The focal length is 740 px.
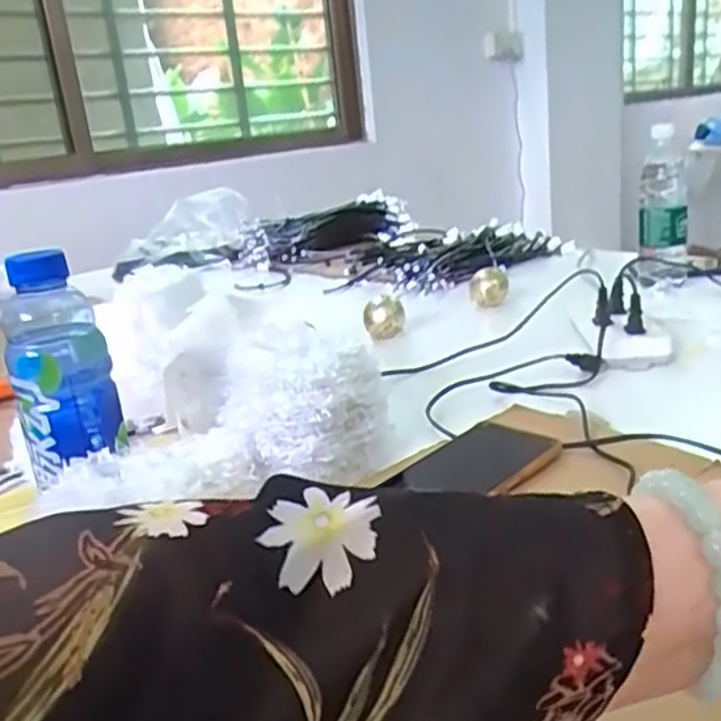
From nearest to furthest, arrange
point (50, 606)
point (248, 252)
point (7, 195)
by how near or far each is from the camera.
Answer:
point (50, 606), point (248, 252), point (7, 195)

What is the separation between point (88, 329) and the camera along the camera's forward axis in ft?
1.83

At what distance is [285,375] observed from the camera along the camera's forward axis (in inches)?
23.35

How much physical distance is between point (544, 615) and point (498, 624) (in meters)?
0.01

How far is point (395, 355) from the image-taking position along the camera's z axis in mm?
1021

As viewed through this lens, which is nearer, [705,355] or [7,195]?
[705,355]

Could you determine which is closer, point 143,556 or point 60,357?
point 143,556

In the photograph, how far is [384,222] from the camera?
76.44 inches

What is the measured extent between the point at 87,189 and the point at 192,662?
275.6 cm

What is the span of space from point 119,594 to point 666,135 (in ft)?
3.73

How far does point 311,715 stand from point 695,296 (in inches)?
43.93

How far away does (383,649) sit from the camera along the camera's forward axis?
6.90 inches

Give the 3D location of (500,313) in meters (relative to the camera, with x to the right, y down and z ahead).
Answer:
(0.224, -0.075, 1.184)

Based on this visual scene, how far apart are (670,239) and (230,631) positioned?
1082 mm

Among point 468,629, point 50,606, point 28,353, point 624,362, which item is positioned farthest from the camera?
point 624,362

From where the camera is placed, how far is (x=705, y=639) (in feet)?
0.67

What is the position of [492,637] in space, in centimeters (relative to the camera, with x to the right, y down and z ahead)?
(3.4, 7.1, 18.8)

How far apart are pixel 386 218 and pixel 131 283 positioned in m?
1.22

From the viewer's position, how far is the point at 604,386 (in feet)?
2.63

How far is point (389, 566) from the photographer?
18.9cm

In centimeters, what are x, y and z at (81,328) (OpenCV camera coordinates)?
(-21.3, -2.5, 56.2)

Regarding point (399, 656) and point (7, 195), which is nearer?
point (399, 656)

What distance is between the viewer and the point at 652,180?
1098mm
